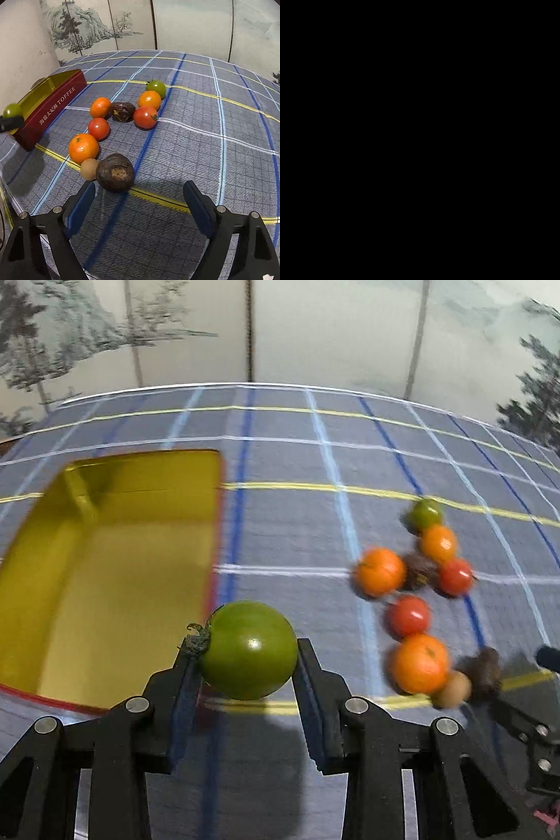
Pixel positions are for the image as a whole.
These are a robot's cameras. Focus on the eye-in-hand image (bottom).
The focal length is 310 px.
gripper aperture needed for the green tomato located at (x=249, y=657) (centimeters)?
Approximately 3.1 centimeters.
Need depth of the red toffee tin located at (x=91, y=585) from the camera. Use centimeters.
Approximately 24.0 centimeters.
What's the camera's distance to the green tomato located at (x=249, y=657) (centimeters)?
9.7 centimeters or so.
